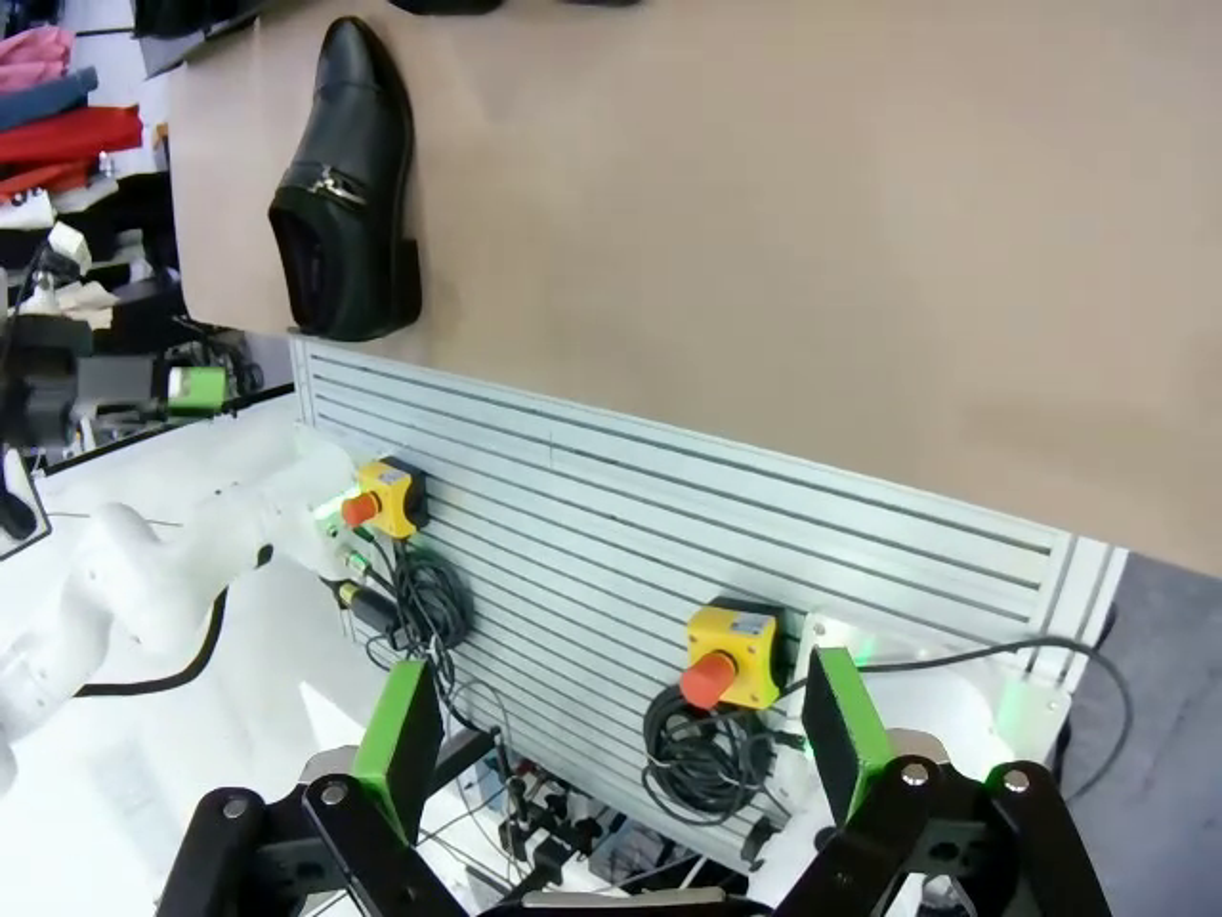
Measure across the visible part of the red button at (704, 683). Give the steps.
True span ~ 5.1 cm
Opposite edges: (687, 701), (731, 658)
Span in pixels = sqrt((731 - 687)**2 + (701 - 658)**2) = 62 px
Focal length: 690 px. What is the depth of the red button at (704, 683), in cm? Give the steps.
Depth = focal length * true span / span in pixels = 690 * 5.1 / 62 = 56.8 cm
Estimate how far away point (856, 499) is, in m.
0.52
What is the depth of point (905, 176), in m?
0.30
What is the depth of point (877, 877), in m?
0.07
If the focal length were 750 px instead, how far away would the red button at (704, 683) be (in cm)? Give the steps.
Depth = focal length * true span / span in pixels = 750 * 5.1 / 62 = 61.7 cm
